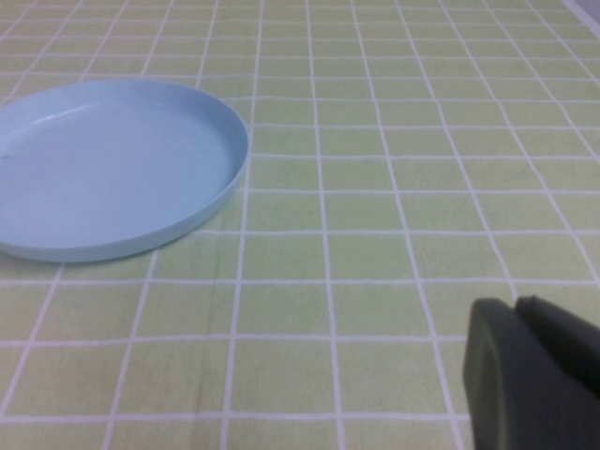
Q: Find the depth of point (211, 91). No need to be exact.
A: I'd estimate 19 in.
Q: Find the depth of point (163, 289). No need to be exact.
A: I'd estimate 13 in.
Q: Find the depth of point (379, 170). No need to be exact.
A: I'd estimate 16 in.
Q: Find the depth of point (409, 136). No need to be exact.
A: I'd estimate 17 in.
